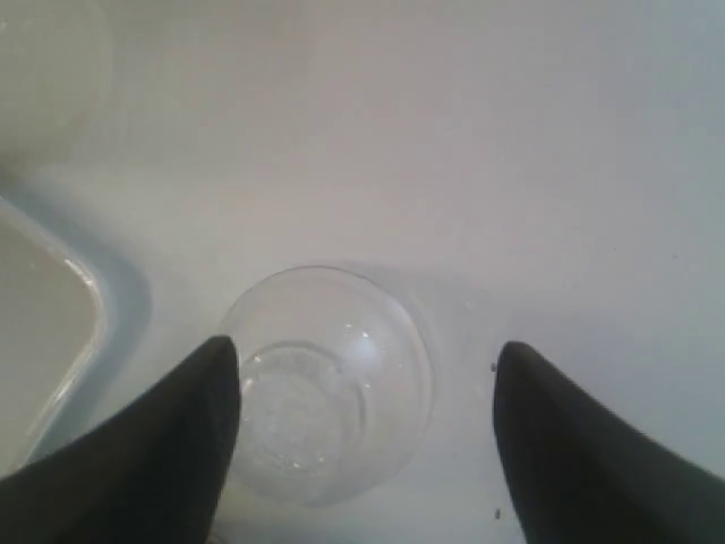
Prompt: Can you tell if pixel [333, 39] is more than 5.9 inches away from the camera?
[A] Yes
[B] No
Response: A

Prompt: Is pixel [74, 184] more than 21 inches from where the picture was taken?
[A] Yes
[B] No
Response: B

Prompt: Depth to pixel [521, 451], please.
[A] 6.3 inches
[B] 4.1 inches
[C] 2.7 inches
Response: B

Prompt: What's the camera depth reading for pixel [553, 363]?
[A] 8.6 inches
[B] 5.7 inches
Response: A

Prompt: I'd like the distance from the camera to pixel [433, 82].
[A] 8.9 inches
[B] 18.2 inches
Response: A

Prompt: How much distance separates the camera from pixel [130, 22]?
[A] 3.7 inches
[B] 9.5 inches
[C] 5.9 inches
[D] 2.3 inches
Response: B

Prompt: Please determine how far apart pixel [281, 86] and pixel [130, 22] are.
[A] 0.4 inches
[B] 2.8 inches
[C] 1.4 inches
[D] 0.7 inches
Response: B

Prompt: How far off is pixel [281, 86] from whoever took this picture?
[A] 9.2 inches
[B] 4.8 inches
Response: A

